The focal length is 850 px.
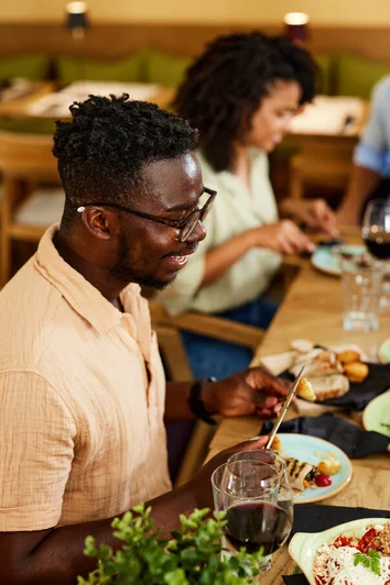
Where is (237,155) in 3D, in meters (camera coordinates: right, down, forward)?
(0.12, -0.39, 2.44)

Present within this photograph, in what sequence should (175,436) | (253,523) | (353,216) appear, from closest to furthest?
(253,523) < (175,436) < (353,216)

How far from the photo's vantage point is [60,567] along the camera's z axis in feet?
3.84

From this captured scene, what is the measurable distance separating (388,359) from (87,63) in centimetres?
443

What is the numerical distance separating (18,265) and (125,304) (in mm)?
3172

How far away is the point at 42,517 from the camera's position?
117 cm

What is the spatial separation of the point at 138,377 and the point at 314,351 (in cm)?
44

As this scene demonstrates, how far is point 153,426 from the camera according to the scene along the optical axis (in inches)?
58.8

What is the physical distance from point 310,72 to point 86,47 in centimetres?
368

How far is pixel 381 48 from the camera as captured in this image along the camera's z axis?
5.34m

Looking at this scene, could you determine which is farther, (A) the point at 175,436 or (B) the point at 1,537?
(A) the point at 175,436

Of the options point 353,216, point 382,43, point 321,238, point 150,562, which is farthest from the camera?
point 382,43

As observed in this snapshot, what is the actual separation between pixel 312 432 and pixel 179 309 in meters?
0.98

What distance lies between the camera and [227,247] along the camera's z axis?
2.31 meters

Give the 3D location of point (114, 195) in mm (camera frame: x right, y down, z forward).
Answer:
(-120, -145, 1261)

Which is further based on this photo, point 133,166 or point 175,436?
point 175,436

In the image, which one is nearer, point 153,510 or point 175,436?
point 153,510

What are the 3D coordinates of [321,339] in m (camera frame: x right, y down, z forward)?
(0.28, 0.10, 1.86)

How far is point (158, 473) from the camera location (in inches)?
61.1

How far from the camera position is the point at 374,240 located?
2.16 metres

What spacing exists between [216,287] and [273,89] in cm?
59

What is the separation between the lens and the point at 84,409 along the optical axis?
1.24m

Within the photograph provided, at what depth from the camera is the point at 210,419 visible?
5.59 feet
